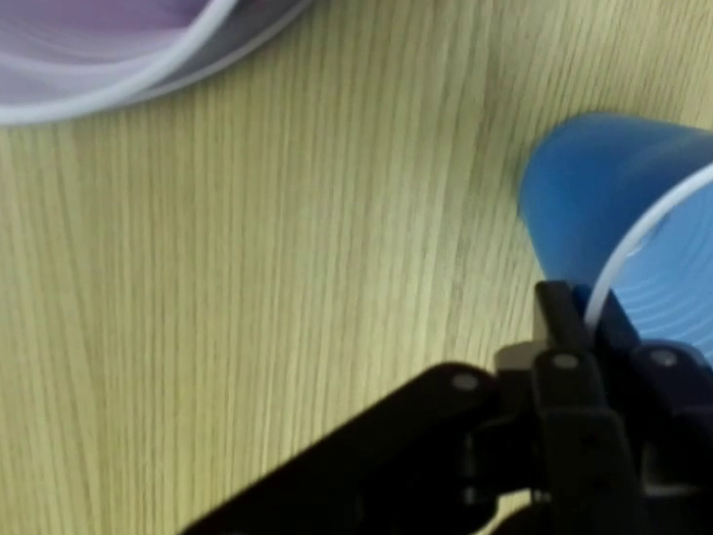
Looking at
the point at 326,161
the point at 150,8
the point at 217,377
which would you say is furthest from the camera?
the point at 217,377

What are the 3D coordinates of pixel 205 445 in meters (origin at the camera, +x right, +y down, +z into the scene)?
(-0.059, 0.071, 0.296)

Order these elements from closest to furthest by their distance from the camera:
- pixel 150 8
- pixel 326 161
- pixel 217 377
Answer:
pixel 150 8 < pixel 326 161 < pixel 217 377

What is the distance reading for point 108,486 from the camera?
303 millimetres

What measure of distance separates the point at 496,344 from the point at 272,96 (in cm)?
12.5

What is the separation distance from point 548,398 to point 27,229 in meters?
0.21

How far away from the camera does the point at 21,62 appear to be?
0.14 metres

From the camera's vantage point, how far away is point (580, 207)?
0.575ft

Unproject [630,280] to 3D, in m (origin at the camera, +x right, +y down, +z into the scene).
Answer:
(0.095, 0.005, 0.240)

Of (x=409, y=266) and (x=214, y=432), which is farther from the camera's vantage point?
(x=214, y=432)

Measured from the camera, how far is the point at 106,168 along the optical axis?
0.26m

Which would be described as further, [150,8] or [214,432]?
[214,432]

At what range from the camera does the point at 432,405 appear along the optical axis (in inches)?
4.48

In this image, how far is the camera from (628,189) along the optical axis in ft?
0.51

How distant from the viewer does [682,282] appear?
0.23 metres

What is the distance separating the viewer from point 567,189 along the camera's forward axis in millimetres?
193

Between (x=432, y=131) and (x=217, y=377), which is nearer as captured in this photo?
(x=432, y=131)

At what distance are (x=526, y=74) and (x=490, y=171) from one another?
36mm

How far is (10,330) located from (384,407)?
207 mm

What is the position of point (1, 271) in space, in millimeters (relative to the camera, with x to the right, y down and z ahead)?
(-123, 1, 270)

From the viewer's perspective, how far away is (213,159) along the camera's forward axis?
0.833 feet

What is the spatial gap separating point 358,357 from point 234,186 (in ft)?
0.26

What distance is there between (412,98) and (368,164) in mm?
28
